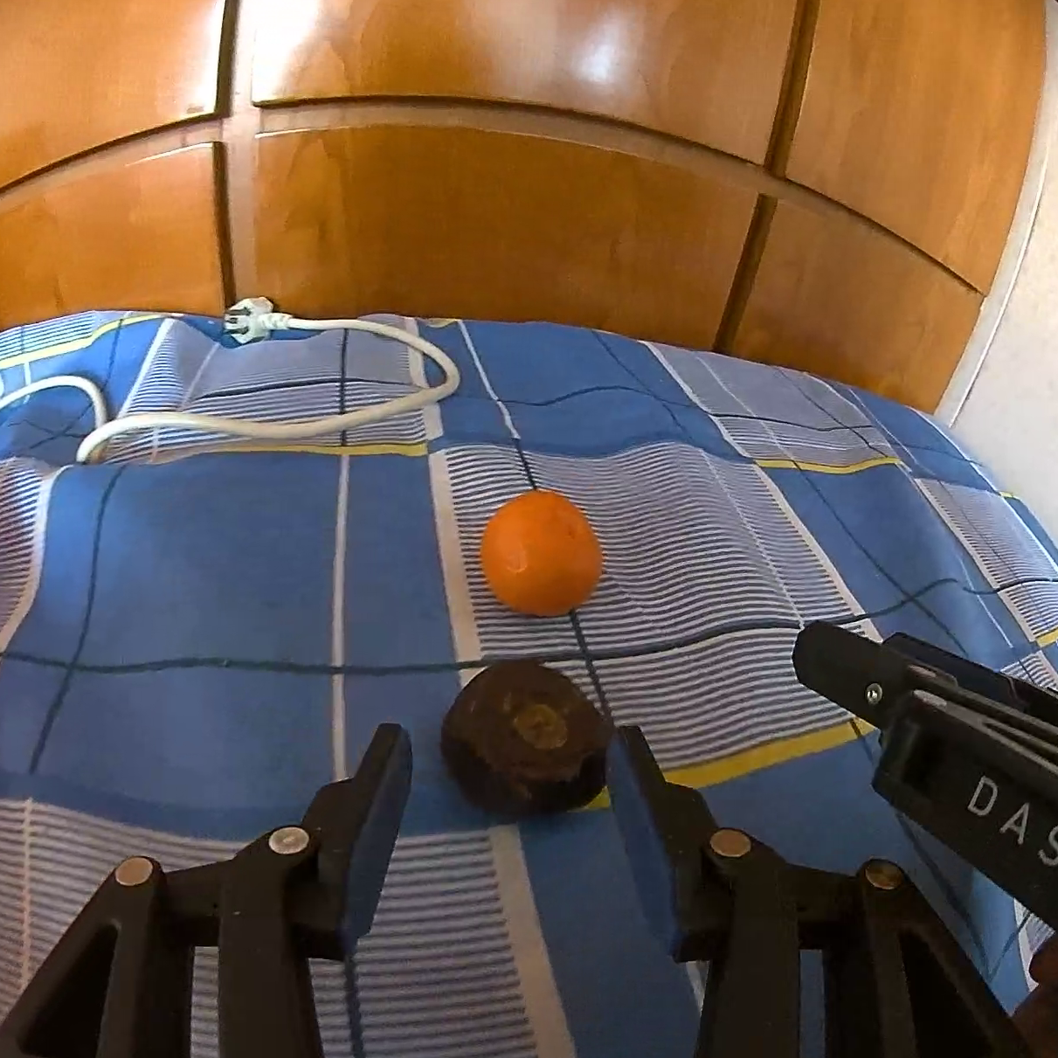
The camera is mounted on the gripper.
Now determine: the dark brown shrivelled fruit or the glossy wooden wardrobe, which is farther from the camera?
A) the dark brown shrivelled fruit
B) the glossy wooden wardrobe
B

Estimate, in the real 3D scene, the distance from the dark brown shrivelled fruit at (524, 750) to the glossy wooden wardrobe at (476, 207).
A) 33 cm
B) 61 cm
A

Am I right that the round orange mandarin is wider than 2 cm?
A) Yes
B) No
A

